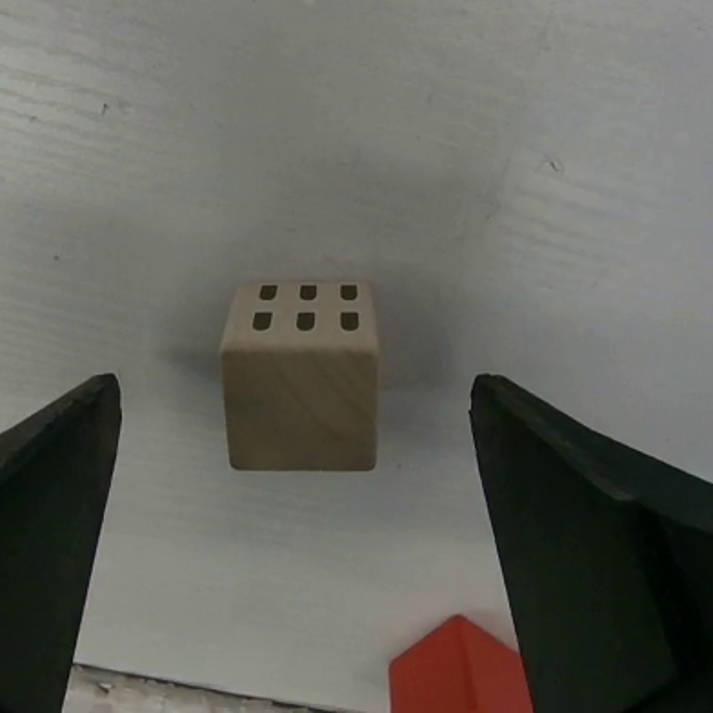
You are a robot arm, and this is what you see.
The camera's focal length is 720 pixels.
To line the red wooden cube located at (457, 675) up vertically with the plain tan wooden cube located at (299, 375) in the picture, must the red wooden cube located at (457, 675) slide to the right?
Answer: no
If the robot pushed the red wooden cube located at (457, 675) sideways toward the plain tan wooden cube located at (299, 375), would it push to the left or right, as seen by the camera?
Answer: left
